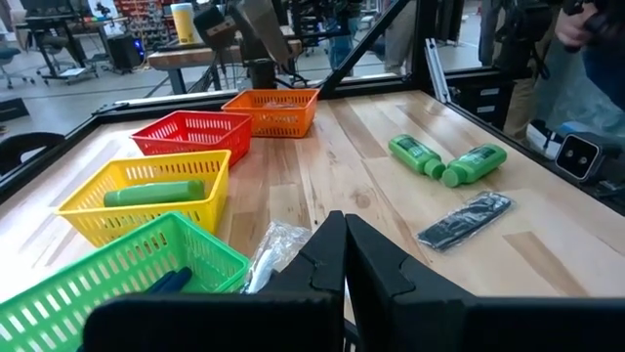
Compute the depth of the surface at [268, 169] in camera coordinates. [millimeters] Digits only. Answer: 537
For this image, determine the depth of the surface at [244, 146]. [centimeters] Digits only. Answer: 58.3
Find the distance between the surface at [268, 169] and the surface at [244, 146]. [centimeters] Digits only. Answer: 8.1
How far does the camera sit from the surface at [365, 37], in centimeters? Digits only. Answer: 79.6
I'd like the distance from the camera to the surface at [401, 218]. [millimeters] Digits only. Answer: 389
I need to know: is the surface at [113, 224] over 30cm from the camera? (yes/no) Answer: yes
